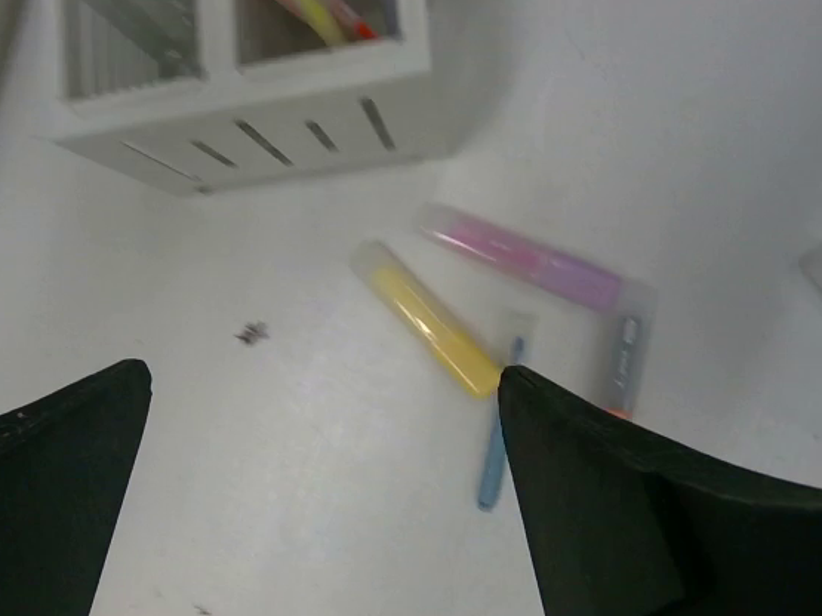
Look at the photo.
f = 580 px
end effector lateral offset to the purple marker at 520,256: 11 cm right
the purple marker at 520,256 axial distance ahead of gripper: 16 cm
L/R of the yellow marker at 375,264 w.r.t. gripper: Right
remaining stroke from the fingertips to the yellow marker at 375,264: 18 cm
